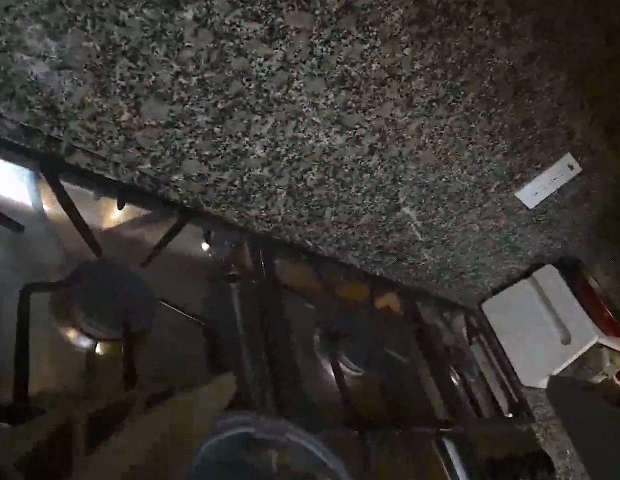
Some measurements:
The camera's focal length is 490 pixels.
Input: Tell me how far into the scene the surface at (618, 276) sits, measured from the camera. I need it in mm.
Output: 1205
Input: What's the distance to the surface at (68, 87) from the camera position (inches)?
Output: 18.0
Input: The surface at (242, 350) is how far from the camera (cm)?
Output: 45.2
